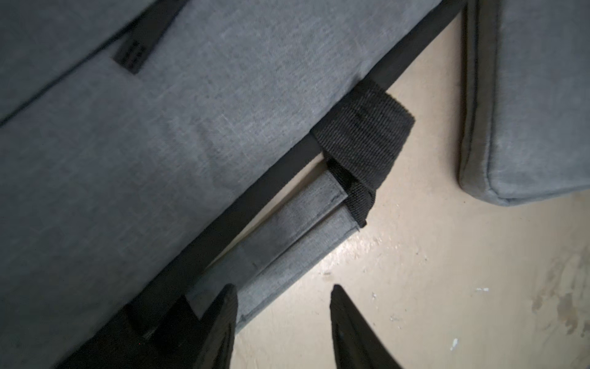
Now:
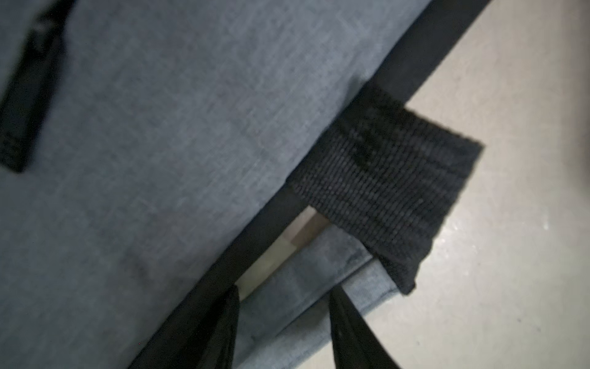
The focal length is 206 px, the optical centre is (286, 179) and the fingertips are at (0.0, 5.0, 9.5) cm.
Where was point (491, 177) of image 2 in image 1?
[407, 160]
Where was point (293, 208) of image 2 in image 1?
[311, 150]
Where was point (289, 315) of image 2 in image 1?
[284, 245]
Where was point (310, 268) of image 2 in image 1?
[304, 207]
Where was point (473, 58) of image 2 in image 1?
[402, 89]
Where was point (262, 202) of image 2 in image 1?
[294, 141]
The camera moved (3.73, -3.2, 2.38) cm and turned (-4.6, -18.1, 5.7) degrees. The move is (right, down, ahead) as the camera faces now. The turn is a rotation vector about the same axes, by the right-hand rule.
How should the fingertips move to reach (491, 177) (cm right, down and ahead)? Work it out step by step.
Match in image 1: (407, 160)
Lens distortion: small
Corrected for the turn = (407, 160) rotated by (4.6, 18.1, -5.7) degrees = (518, 115)
Parallax in y = 115 − 177 = -62 px
Pixels from centre = 115 − 179 = -64 px
Depth = (focal length × move down − pixels from centre × move ahead) ÷ parallax = (206 × (-3.2) − (-64) × 2.38) ÷ (-62) = (-659.2 − (-152.32)) ÷ (-62) = -506.88 ÷ (-62) = 8.2 cm
Right of the camera = (x − centre x) × depth ÷ focal length = (491 − 286) × 8.2 ÷ 206 = 8.2 cm
Down from the camera = (y − centre y) × depth ÷ focal length = (177 − 179) × 8.2 ÷ 206 = -0.1 cm
Offset = (right, down, depth) − fingertips = (8.2, -0.1, 8.2) − (0.0, 5.0, 9.5) = (8.2, -5.1, -1.3) cm
Would the fingertips close on that exact spot? no
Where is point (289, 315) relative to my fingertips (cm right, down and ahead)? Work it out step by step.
Match in image 1: (284, 245)
Lens distortion: small
Corrected for the turn = (284, 245) rotated by (4.6, 18.1, -5.7) degrees = (356, 227)
Parallax in y = 227 − 315 = -88 px
Pixels from centre = 227 − 179 = 48 px
Depth = (focal length × move down − pixels from centre × move ahead) ÷ parallax = (206 × (-3.2) − 48 × 2.38) ÷ (-88) = (-659.2 − 114.24) ÷ (-88) = -773.44 ÷ (-88) = 8.8 cm
Right of the camera ≈ 0.1 cm
Down from the camera ≈ 5.4 cm
Offset = (right, down, depth) − fingertips = (0.1, 5.4, 8.8) − (0.0, 5.0, 9.5) = (0.1, 0.4, -0.7) cm
Would the fingertips close on that exact spot? yes
